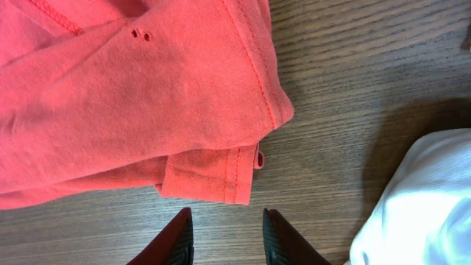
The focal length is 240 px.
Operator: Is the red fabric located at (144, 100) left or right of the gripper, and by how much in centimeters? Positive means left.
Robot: 4.7
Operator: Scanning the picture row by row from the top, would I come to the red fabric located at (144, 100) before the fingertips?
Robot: yes
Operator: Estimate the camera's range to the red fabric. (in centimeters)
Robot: 12.5
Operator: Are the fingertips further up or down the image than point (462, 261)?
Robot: up
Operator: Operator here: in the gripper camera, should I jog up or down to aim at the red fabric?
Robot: up
